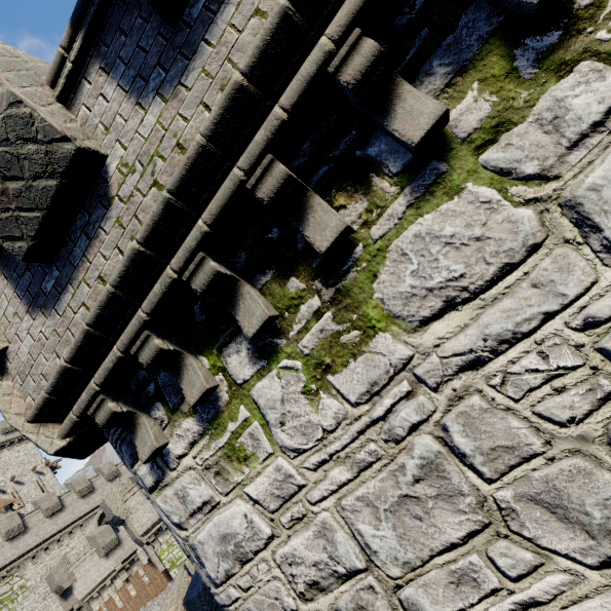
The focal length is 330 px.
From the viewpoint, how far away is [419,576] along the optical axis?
266cm

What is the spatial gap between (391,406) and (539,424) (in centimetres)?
100

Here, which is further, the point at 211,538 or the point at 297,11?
the point at 211,538

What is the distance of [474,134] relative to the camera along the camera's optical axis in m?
2.37

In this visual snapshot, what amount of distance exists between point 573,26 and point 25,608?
40746 millimetres

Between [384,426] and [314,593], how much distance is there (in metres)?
1.82

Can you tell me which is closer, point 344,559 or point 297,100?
point 297,100

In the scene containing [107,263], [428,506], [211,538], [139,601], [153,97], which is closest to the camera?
[428,506]

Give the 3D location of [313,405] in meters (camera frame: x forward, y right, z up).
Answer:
(2.93, 0.07, -0.90)

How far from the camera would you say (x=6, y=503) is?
1396 inches

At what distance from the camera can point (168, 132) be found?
2.79 m

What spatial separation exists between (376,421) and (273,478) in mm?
1203

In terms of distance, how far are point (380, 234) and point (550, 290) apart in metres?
1.22

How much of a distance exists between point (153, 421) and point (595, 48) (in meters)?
4.81

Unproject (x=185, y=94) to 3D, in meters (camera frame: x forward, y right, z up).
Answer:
(2.71, -0.98, 1.72)

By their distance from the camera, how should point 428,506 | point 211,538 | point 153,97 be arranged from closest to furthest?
point 428,506 < point 153,97 < point 211,538

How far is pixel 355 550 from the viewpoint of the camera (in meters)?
2.85

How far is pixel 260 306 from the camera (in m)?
2.91

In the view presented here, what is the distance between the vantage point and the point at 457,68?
2.39 m

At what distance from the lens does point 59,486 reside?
4184cm

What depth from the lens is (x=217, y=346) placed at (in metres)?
3.29

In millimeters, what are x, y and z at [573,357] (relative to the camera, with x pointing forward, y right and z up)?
(2220, 1789, -353)

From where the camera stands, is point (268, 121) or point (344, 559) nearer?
point (268, 121)
